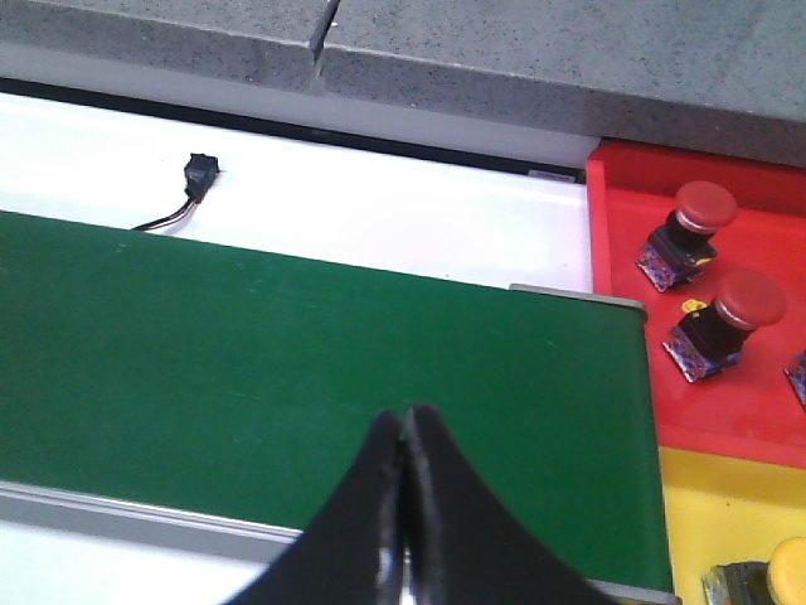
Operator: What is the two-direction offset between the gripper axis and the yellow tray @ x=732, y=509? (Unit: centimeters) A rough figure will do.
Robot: Right by 18 cm and down by 17 cm.
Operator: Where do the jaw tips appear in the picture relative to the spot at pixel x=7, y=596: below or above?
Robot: Above.
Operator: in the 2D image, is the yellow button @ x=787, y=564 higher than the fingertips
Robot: No.
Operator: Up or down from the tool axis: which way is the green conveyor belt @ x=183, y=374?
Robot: Down.
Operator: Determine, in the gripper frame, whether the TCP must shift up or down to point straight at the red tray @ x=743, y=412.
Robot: Down.
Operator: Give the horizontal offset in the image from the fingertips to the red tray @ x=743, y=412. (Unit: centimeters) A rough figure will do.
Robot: Right by 21 cm.
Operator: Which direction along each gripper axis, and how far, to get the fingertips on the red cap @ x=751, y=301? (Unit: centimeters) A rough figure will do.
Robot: Right by 19 cm, down by 6 cm and forward by 23 cm.
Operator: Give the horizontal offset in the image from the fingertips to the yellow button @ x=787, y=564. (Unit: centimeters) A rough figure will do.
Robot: Right by 16 cm.
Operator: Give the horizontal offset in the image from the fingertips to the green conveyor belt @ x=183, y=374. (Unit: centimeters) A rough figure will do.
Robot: Left by 11 cm.
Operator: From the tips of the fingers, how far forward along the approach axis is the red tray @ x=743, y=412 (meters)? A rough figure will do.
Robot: 0.24 m.
